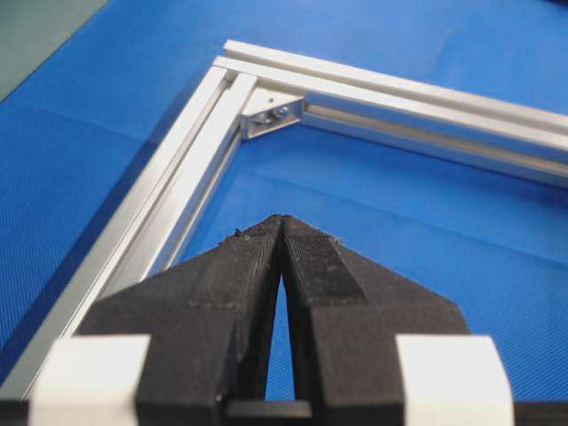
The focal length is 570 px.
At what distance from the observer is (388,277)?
0.296 feet

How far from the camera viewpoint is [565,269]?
0.280 metres

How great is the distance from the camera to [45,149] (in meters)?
0.315

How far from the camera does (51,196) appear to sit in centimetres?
29.3

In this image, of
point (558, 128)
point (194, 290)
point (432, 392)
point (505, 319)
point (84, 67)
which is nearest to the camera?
point (432, 392)

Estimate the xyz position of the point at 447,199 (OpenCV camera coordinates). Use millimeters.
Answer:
(94, -6, 305)

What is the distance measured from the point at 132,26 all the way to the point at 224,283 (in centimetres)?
35.2

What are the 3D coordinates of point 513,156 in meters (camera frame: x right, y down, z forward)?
(0.134, -0.030, 0.314)

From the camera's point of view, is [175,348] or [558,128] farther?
[558,128]

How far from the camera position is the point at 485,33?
41.4 centimetres

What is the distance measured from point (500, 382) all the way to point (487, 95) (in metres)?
0.337

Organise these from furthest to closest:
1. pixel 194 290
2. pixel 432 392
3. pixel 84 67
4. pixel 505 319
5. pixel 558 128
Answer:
pixel 84 67
pixel 558 128
pixel 505 319
pixel 194 290
pixel 432 392

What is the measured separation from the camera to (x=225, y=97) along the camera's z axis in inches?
12.44

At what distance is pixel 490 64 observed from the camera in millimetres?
389

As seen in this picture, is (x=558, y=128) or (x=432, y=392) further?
(x=558, y=128)

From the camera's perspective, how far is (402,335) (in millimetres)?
70

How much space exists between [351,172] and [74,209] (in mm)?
148

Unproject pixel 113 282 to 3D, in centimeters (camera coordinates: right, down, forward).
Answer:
(-6.7, 3.1, 23.5)

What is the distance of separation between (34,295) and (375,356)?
224mm

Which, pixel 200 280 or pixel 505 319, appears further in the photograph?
pixel 505 319

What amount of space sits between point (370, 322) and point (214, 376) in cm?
2.1

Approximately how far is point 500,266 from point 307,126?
0.135 meters

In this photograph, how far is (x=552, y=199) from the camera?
0.310m
